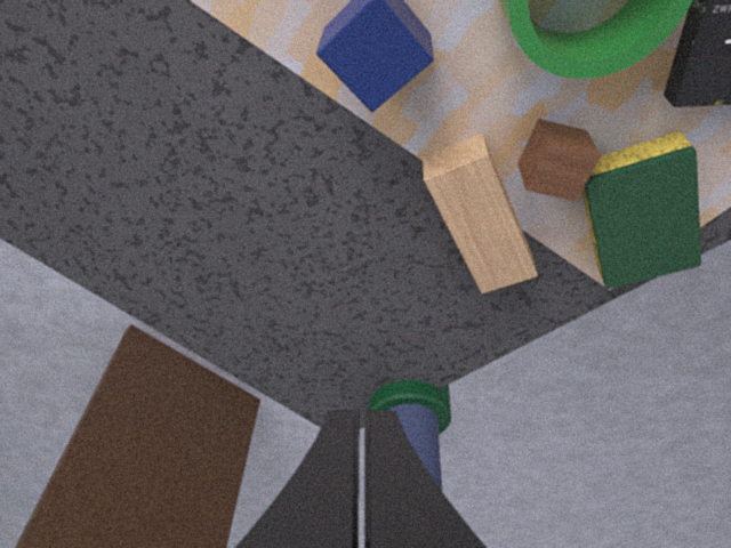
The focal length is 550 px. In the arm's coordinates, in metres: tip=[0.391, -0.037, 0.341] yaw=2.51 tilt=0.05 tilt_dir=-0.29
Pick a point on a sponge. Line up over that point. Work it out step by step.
Sponge: pixel (644, 210)
Spot straight below the gripper: (386, 26)
Gap right in the picture ≈ 0.192 m
Gap up in the picture ≈ -0.130 m
Picture right, in the arm's axes = (cos(yaw), sin(yaw)) = (cos(2.51), sin(2.51)) = (-0.807, 0.590)
Picture up, in the arm's axes = (-sin(yaw), cos(yaw)) = (-0.590, -0.807)
Move = gap right × picture right + gap up × picture up = 0.192 × (-0.807, 0.590) + (-0.130) × (-0.590, -0.807) = (-0.078, 0.218) m
Goal = tip + move = (0.391, -0.037) + (-0.078, 0.218) = (0.313, 0.181) m
Distance to move = √((-0.078)² + 0.218²) = 0.232 m
Lined up before moving (within 0.02 m)? 0.232 ≥ 0.02, so no
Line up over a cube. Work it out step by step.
Cube: pixel (376, 48)
Spot straight below the gripper: (386, 26)
Gap right in the picture ≈ -0.005 m
Gap up in the picture ≈ -0.012 m
Picture right, in the arm's axes = (cos(yaw), sin(yaw)) = (cos(2.51), sin(2.51)) = (-0.807, 0.590)
Picture up, in the arm's axes = (-sin(yaw), cos(yaw)) = (-0.590, -0.807)
Move = gap right × picture right + gap up × picture up = -0.005 × (-0.807, 0.590) + (-0.012) × (-0.590, -0.807) = (0.011, 0.007) m
Goal = tip + move = (0.391, -0.037) + (0.011, 0.007) = (0.402, -0.030) m
Distance to move = √(0.011² + 0.007²) = 0.013 m
Lined up before moving (within 0.02 m)? 0.013 < 0.02, so yes
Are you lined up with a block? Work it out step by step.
Block: pixel (479, 214)
Spot straight below the gripper: (386, 26)
Gap right in the picture ≈ 0.073 m
Gap up in the picture ≈ -0.135 m
Picture right, in the arm's axes = (cos(yaw), sin(yaw)) = (cos(2.51), sin(2.51)) = (-0.807, 0.590)
Picture up, in the arm's axes = (-sin(yaw), cos(yaw)) = (-0.590, -0.807)
Move = gap right × picture right + gap up × picture up = 0.073 × (-0.807, 0.590) + (-0.135) × (-0.590, -0.807) = (0.021, 0.152) m
Goal = tip + move = (0.391, -0.037) + (0.021, 0.152) = (0.412, 0.115) m
Distance to move = √(0.021² + 0.152²) = 0.153 m
Lined up (within 0.02 m)? 0.153 ≥ 0.02, so no
